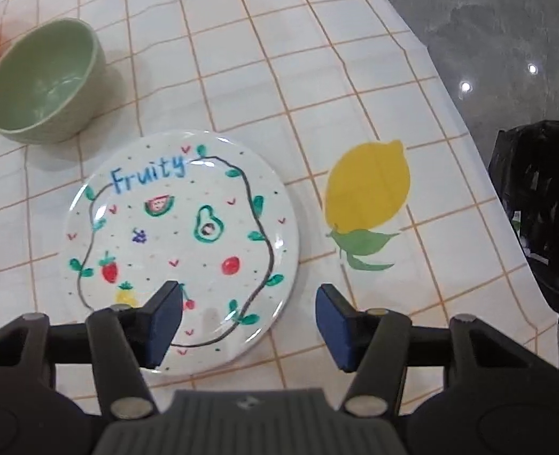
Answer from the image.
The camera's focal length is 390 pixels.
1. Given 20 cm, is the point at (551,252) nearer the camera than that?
No
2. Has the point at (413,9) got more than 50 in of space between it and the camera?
No
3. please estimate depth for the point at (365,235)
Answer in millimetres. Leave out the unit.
237
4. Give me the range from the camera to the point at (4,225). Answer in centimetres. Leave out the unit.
25.4
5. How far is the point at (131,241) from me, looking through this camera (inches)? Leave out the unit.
9.4
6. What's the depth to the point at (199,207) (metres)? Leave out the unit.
0.244
